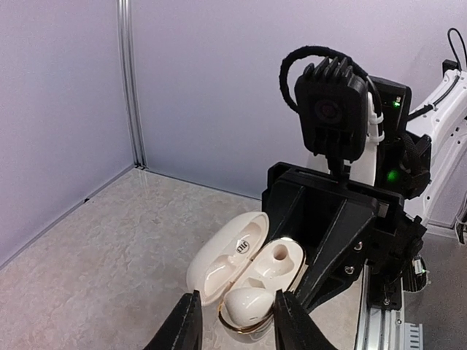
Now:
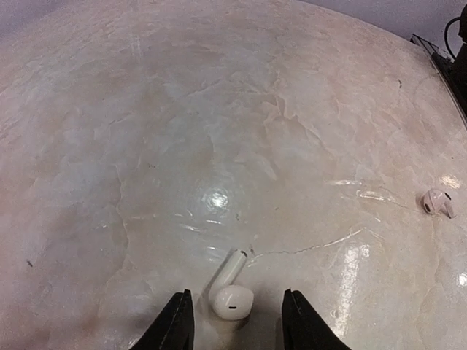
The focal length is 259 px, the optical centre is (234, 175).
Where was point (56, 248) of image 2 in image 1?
out of view
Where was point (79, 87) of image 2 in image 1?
[117, 315]
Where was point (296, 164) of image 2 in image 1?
out of view
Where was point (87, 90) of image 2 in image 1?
[122, 319]
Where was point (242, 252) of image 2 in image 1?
out of view
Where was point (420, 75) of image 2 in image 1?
hidden
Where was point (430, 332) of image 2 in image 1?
out of view
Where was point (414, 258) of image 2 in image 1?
out of view
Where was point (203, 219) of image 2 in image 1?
out of view
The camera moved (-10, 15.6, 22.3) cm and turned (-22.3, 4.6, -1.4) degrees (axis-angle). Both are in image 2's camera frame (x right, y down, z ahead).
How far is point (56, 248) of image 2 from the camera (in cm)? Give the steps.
In image 1: out of view, so can't triangulate
Depth by eye ≈ 10.5 cm
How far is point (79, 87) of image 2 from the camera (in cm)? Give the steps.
In image 1: (117, 315)
Lens distortion: too large to triangulate
Depth by eye ≈ 18.5 cm
